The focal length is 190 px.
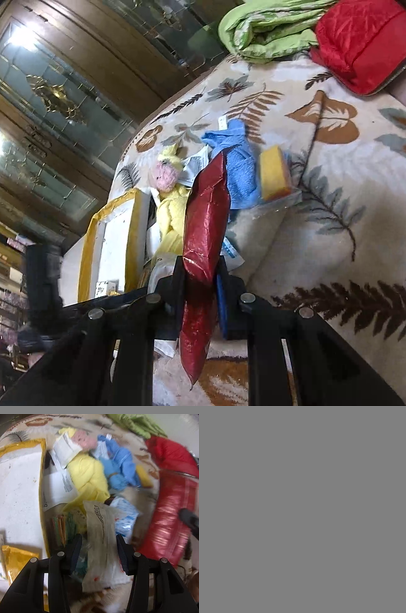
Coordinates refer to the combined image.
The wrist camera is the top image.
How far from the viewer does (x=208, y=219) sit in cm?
9.8

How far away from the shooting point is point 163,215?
272 millimetres

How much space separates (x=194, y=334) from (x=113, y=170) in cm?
146.3

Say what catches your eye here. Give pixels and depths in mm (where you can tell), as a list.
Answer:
- plush (170, 199): 277 mm
- shiny red pouch (205, 225): 98 mm
- red bag (364, 40)
- leaf-patterned cover (358, 203): 154 mm

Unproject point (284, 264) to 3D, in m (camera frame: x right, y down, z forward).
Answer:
(0.084, 0.062, 0.178)

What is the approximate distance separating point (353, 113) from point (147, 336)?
343mm

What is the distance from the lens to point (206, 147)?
1.033 ft

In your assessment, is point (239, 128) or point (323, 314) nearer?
point (323, 314)

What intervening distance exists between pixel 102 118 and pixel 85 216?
3.468 ft

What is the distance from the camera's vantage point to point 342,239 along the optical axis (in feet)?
0.49

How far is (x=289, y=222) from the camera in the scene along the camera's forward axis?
198mm

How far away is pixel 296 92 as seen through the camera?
29.4cm

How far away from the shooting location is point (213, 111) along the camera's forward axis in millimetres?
429

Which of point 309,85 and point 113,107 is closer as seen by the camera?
point 309,85

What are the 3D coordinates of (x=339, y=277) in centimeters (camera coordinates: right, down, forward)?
(12.7, 6.7, 13.6)

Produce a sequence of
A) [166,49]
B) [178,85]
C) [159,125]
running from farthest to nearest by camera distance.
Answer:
[178,85]
[166,49]
[159,125]

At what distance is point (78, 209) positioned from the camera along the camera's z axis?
1577mm

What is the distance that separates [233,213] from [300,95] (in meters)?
0.26
